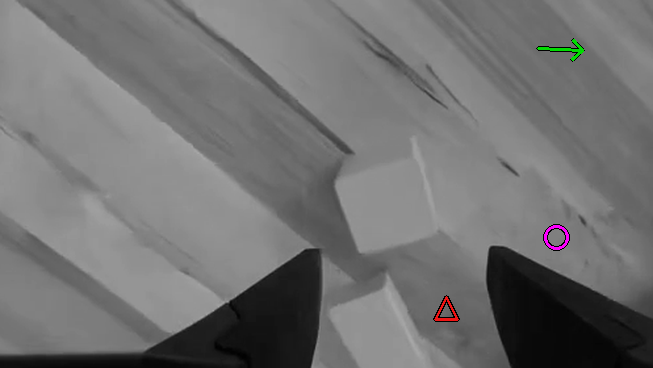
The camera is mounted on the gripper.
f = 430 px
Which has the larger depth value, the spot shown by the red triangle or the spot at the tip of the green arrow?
The spot shown by the red triangle is further.
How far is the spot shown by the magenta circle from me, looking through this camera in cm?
17.1 cm, roughly.
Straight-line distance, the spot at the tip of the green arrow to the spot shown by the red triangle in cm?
The distance is about 12.0 cm.
